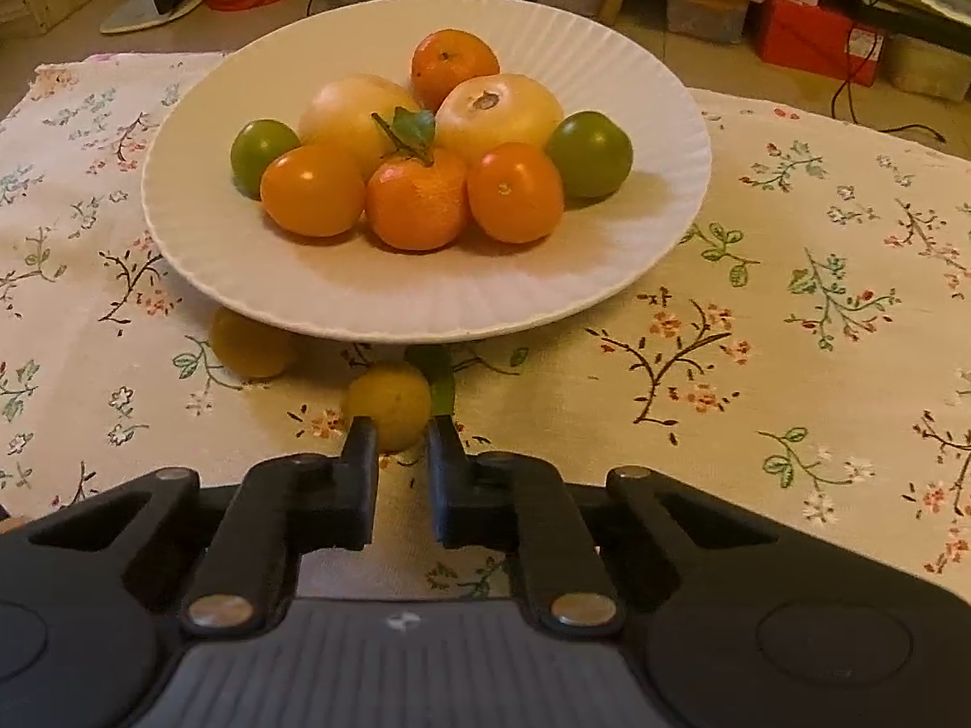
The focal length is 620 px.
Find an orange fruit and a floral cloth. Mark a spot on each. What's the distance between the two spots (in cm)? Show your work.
Orange fruit: pixel (514, 187), depth ≈ 18.2 cm
Floral cloth: pixel (844, 355), depth ≈ 16.9 cm
Gap in the image plane ≈ 12.9 cm
Depth gap = 18.2 − 16.9 = 1.3 cm
Straight-line distance = √(gap in the image plane² + depth gap²) = √(12.9² + 1.3²) = 13.0 cm
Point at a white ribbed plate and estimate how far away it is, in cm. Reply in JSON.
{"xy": [353, 288], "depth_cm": 18.6}
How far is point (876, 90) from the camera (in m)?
0.795
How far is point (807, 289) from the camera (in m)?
0.190
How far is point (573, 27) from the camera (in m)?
0.258
